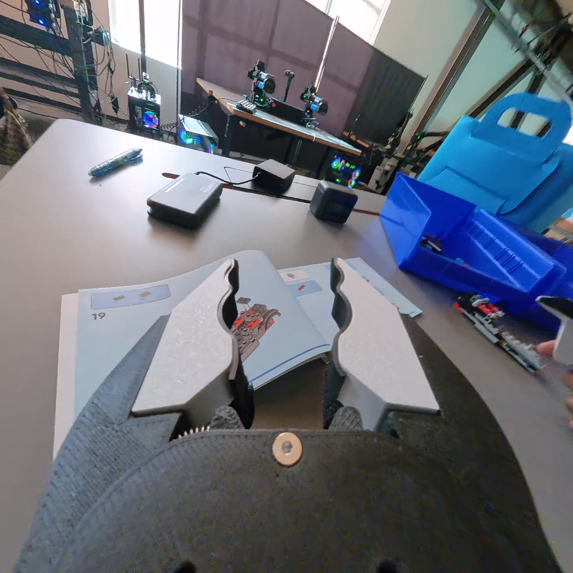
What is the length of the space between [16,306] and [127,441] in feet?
0.617

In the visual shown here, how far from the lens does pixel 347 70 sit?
11.096 feet

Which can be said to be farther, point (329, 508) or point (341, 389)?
point (341, 389)

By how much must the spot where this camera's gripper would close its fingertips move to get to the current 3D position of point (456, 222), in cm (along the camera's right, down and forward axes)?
(42.7, -14.5, 45.1)

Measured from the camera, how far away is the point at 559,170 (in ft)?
1.699

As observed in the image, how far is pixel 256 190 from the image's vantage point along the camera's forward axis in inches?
18.56

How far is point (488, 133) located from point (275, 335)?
79.0cm

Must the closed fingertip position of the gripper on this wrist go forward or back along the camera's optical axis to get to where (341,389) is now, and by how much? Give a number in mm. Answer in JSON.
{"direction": "back", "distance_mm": 80}

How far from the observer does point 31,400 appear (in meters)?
0.133

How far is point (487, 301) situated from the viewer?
0.361m

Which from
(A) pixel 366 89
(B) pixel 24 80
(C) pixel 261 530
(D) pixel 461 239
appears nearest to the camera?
(C) pixel 261 530

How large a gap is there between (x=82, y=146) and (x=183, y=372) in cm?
47.5

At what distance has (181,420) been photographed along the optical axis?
60 mm

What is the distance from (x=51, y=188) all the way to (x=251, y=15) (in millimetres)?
3634

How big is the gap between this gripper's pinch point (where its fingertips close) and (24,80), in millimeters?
3139

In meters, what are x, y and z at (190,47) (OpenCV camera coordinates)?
(-1.007, -2.500, 2.516)

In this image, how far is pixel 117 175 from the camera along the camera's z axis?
1.110 ft

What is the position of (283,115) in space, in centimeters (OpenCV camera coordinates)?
(-2.6, -159.0, 223.3)

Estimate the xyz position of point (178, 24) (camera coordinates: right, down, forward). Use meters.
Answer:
(-1.066, -2.584, 2.370)

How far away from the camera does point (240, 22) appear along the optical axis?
8.465 feet

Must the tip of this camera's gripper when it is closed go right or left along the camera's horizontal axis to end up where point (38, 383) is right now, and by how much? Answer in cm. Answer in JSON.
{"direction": "left", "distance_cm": 14.4}

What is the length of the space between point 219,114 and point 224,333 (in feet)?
8.980

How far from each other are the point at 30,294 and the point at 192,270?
118 mm

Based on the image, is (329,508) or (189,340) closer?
(329,508)

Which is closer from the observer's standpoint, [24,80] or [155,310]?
[155,310]

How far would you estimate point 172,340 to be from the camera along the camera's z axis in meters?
0.081

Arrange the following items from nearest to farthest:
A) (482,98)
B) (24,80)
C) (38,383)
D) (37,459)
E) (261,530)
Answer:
(261,530) → (37,459) → (38,383) → (24,80) → (482,98)
